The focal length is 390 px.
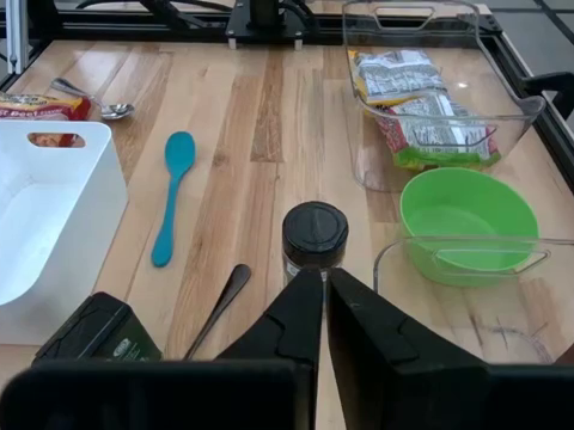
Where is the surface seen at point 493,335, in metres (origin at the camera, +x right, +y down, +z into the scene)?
(0.172, 0.100, 0.318)

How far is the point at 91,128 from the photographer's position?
1.210ft

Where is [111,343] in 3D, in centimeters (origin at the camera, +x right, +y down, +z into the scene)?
(-11.0, 8.1, 24.1)

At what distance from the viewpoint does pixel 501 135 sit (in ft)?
1.201

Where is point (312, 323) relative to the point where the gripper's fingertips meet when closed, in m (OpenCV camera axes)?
(-0.006, 0.000, -0.039)

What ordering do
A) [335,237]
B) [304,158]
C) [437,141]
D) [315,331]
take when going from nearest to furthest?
[315,331] → [335,237] → [437,141] → [304,158]

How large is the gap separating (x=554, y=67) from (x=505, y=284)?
2.668 metres

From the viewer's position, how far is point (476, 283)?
13.27 inches

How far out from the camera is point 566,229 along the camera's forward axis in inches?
15.36

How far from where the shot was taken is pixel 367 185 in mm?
430

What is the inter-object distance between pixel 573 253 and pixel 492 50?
0.403 meters

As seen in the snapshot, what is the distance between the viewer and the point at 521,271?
0.357 m

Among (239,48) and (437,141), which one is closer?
(437,141)

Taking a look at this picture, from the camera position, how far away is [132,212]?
0.405m

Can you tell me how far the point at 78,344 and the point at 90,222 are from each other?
130mm

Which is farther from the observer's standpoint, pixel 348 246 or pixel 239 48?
pixel 239 48

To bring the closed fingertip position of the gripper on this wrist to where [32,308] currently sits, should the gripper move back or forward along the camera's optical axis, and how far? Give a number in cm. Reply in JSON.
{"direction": "forward", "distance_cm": 15.8}

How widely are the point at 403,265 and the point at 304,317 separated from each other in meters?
0.311

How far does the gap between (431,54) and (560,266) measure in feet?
1.354

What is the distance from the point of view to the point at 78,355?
0.225 m

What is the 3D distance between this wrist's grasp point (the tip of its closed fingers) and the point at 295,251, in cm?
14.1

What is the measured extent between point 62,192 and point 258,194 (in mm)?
213

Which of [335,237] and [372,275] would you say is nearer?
[335,237]

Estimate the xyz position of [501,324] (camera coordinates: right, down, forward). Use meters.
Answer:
(0.182, 0.093, 0.324)

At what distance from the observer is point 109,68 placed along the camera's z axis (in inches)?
23.41

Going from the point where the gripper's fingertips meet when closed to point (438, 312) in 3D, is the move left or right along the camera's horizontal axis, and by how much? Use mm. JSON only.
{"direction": "right", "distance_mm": 120}

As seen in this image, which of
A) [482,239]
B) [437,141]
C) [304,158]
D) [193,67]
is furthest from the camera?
[193,67]
